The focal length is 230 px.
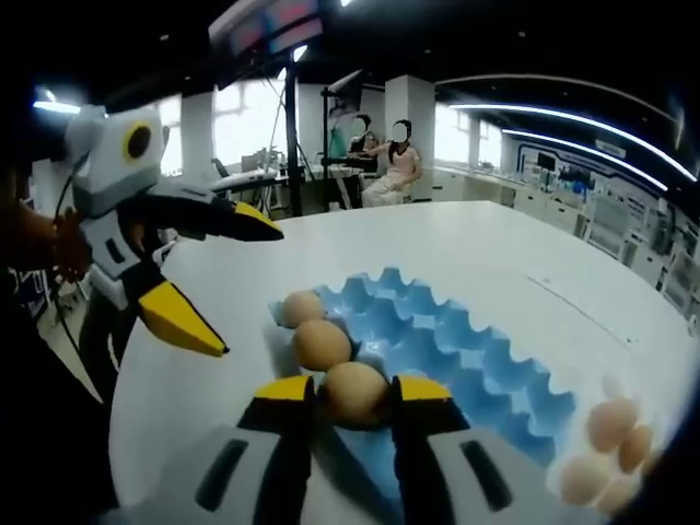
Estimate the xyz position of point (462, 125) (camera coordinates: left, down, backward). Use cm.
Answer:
(-273.5, -365.2, -445.3)

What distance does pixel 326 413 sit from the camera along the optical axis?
0.103 m

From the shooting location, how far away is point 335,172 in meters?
1.854

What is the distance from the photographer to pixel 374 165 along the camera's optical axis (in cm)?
222.9

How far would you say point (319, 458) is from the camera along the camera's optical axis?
105mm

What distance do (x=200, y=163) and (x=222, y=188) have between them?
3918mm

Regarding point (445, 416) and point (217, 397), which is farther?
point (217, 397)

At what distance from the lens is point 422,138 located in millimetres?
3618

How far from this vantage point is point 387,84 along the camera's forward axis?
128.45 inches

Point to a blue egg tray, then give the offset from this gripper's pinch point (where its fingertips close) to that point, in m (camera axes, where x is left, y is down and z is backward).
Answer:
(481, 366), offset (-0.072, 0.008, 0.004)

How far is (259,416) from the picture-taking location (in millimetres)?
62

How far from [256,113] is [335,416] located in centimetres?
450.8

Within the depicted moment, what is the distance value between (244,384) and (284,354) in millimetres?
45

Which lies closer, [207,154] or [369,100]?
[207,154]

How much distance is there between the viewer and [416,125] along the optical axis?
134.46 inches

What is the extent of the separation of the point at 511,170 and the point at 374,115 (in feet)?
14.600

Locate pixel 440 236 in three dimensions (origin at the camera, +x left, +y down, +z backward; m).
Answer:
(-0.177, -0.069, -0.441)

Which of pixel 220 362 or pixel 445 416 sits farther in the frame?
pixel 220 362
